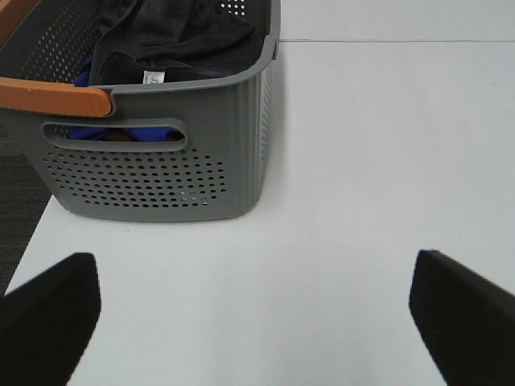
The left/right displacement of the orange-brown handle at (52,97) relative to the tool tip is 147 mm left.
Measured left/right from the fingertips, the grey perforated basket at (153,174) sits 93 mm left.
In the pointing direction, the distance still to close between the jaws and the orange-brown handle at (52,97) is 198 mm.
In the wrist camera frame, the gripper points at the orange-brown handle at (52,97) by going up.
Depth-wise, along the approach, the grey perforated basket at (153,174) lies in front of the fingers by 250 mm.
